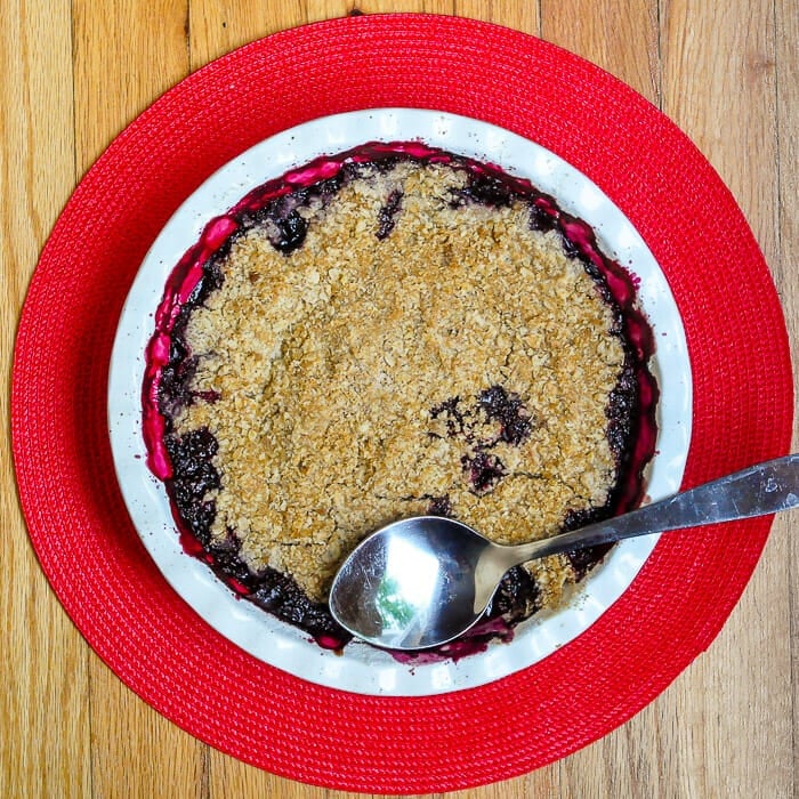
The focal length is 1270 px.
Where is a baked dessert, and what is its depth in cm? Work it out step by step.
Pixel: (394, 376)
Edge pixels: (147, 408), (650, 344)
Span in the image = sqrt((650 - 147)^2 + (408 - 344)^2) = 507 px
Actual span: about 23.6 cm
Depth = focal length * actual span / span in the image = 1270 * 23.6 / 507 = 59.1 cm
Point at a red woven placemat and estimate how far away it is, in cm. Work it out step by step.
Pixel: (80, 403)
Edge pixels: (223, 745), (565, 55)
Span in the image = sqrt((565 - 223)^2 + (745 - 55)^2) = 770 px
Actual span: about 38.0 cm
Depth = focal length * actual span / span in the image = 1270 * 38.0 / 770 = 62.7 cm
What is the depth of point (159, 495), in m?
0.584
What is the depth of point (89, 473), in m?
0.623
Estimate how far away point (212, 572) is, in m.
0.588
